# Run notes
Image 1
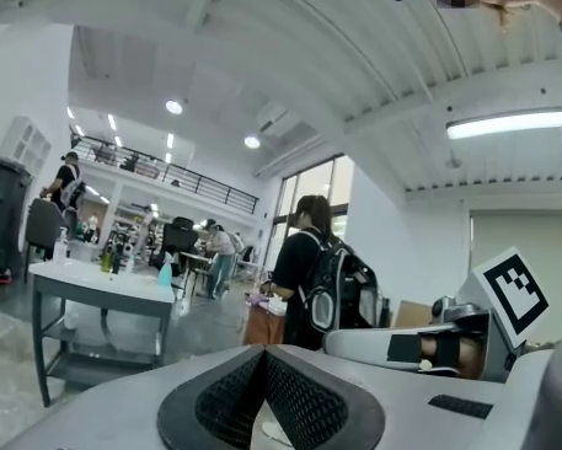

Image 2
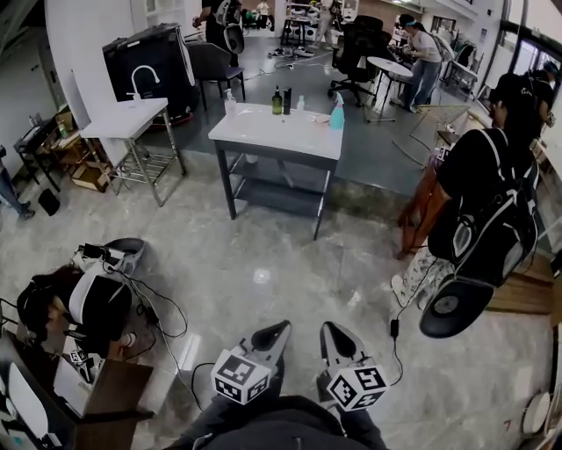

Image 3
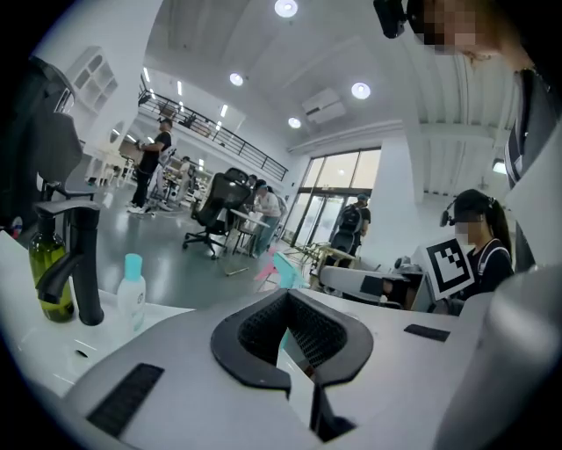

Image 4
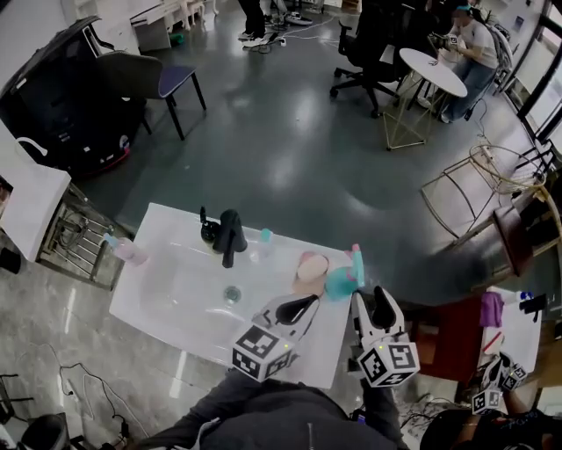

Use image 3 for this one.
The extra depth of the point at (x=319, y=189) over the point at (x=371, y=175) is 1.41 m.
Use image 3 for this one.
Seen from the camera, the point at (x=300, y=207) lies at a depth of 5.53 m.
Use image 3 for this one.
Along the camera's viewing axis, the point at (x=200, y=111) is 4.14 m out.
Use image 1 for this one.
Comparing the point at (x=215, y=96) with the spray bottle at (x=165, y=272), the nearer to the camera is the spray bottle at (x=165, y=272).
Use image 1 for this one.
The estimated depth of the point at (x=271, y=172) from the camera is 7.39 m.
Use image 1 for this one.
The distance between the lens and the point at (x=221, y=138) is 6.81 m.
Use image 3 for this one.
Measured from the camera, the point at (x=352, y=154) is 4.39 m away.
